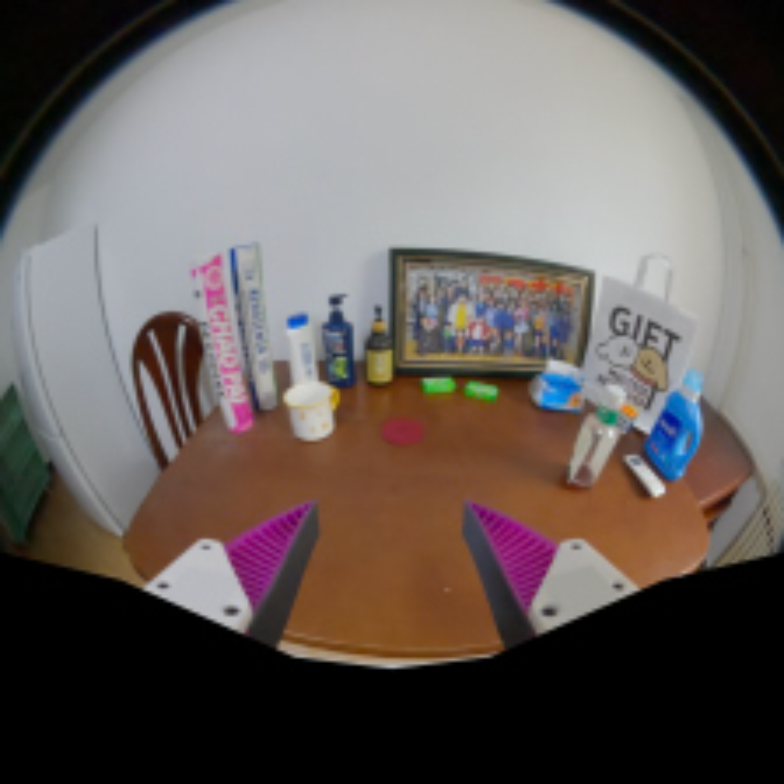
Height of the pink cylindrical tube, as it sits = 354mm
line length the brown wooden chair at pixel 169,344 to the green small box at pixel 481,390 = 963mm
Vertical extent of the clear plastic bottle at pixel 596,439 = 160mm
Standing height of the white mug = 91mm
